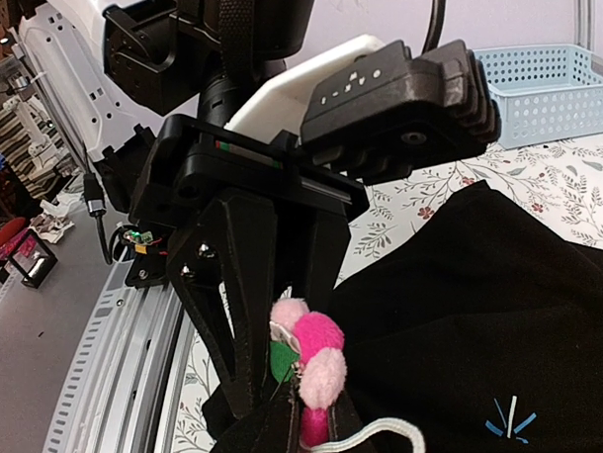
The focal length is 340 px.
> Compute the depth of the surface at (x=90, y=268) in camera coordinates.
44.8 centimetres
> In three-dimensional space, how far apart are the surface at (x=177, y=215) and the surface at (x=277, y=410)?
8.9 centimetres
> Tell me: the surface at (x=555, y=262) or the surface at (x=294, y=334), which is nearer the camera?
the surface at (x=294, y=334)
